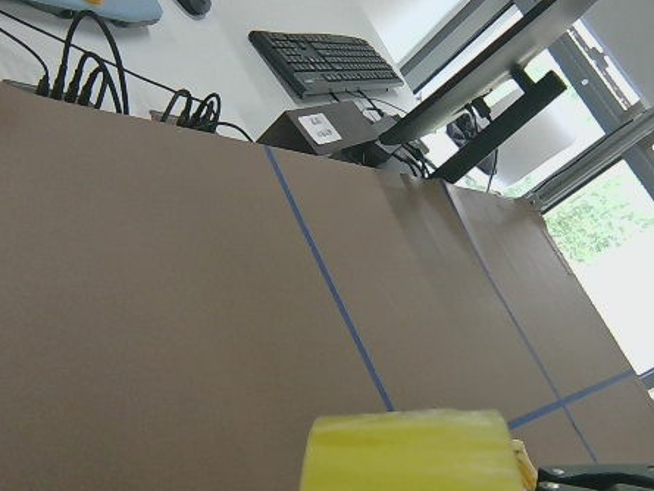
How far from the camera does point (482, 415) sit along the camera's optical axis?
19.4 cm

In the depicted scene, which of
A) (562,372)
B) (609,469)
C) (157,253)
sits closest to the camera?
(609,469)

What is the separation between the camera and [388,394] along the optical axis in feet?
2.280

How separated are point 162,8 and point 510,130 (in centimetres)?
57.8

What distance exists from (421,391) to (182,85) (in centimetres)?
52.3

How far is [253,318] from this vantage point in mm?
619

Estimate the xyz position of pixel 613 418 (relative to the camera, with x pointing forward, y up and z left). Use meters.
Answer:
(1.075, -0.280, -0.465)

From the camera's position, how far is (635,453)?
1.056 metres

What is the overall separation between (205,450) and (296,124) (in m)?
0.576

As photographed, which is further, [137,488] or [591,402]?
[591,402]

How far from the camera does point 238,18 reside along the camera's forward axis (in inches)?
47.00

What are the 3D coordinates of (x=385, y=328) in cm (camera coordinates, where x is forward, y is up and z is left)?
(76.1, -9.3, -6.6)

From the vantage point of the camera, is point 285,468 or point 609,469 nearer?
point 609,469

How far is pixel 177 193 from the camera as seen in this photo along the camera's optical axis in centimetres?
64.7

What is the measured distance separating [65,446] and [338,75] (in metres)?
0.987

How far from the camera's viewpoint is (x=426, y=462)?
0.174 meters

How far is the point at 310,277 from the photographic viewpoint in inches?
28.28

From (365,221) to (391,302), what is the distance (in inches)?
4.84

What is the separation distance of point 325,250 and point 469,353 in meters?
0.248

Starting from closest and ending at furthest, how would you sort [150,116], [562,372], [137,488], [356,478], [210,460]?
[356,478] → [137,488] → [210,460] → [150,116] → [562,372]

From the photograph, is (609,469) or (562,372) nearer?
(609,469)

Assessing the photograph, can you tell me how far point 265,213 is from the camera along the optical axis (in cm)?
72.6

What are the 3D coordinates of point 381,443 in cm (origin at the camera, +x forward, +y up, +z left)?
(18.3, -5.4, -1.5)
